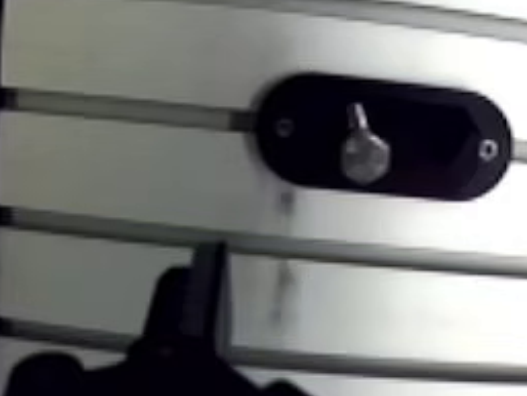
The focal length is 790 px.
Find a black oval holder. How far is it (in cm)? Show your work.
Location: (435, 146)
Opposite edges: (249, 123), (513, 151)
Size in the image = sqrt((513 - 249)^2 + (151 - 123)^2) = 265 px
Actual size: about 10.6 cm
Depth = focal length * actual size / size in the image = 790 * 10.6 / 265 = 31.6 cm
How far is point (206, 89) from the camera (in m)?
0.313
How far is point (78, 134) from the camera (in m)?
0.315
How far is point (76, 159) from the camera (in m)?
0.316
